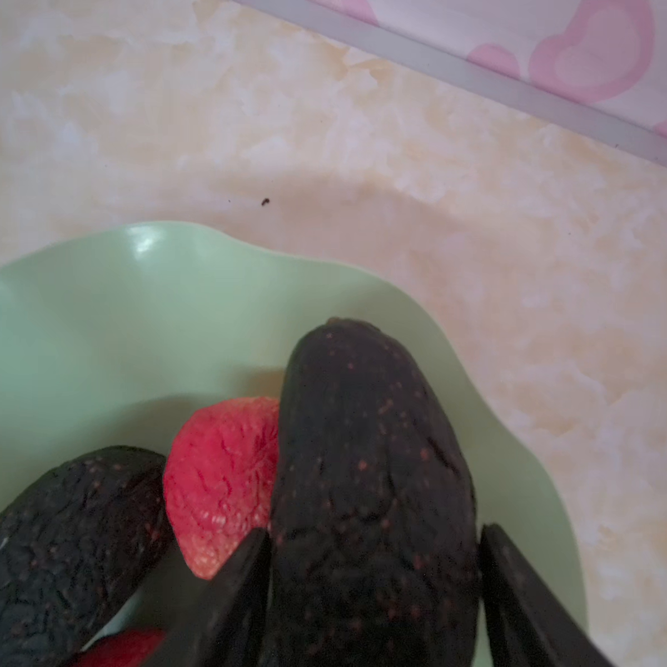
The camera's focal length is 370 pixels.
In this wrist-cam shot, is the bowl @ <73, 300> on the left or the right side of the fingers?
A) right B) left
B)

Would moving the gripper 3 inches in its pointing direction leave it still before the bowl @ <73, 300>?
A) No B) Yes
A)

